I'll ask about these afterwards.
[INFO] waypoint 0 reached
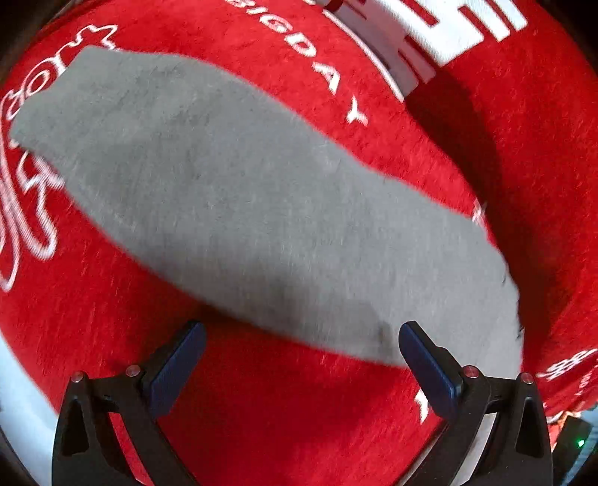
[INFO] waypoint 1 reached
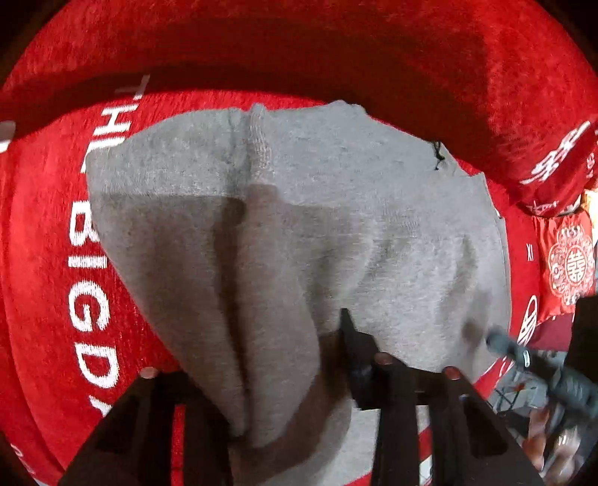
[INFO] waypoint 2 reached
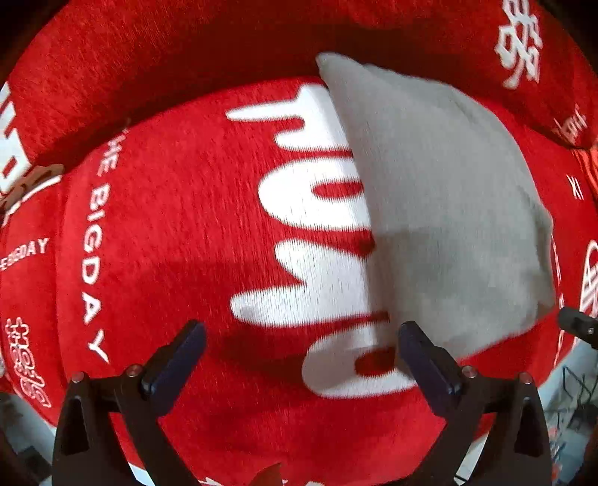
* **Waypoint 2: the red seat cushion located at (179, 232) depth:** 181 mm.
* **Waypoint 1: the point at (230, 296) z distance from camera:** 109 mm.
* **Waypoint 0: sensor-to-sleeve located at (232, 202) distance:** 111 mm.
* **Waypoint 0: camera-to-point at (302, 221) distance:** 125 mm.
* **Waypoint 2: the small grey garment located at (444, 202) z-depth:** 139 mm.
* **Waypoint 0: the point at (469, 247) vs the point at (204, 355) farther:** The point at (469, 247).
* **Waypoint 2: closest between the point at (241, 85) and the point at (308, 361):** The point at (308, 361).
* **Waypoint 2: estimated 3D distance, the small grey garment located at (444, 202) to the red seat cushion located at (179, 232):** 214 mm.
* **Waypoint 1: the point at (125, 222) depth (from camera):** 93 mm.
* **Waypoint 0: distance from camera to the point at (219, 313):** 104 mm.
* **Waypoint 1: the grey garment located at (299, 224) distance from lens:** 133 mm.
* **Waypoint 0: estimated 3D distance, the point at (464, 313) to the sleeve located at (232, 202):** 201 mm.
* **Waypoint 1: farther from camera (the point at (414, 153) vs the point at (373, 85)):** The point at (414, 153).
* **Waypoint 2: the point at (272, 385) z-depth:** 161 mm.
